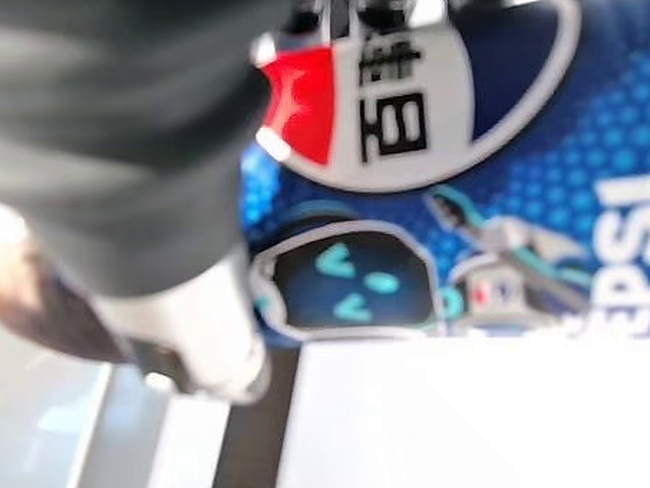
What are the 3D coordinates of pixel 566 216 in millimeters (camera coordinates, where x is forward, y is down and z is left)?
(63, -4, -33)

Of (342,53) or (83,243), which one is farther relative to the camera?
(342,53)

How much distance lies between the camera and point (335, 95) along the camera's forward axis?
2.92 inches

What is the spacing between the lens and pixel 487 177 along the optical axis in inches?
2.57

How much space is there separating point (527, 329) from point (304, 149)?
1.78 inches

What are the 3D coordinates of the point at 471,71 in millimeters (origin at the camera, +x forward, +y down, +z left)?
(69, -26, -22)

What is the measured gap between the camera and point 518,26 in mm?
68

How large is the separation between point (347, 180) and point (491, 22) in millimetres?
33

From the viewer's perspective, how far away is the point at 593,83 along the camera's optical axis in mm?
62

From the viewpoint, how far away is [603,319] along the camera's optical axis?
0.225ft

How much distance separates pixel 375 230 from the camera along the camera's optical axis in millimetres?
70

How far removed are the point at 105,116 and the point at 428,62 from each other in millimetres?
50

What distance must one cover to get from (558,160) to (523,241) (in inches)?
0.47

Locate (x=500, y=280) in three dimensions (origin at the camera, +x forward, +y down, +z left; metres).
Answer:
(0.068, 0.005, -0.026)

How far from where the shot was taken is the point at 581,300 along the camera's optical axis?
6.7cm

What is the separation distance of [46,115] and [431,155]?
0.049 meters

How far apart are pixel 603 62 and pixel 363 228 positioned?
0.039 metres

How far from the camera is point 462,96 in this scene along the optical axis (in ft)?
0.223

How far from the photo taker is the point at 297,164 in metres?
0.074
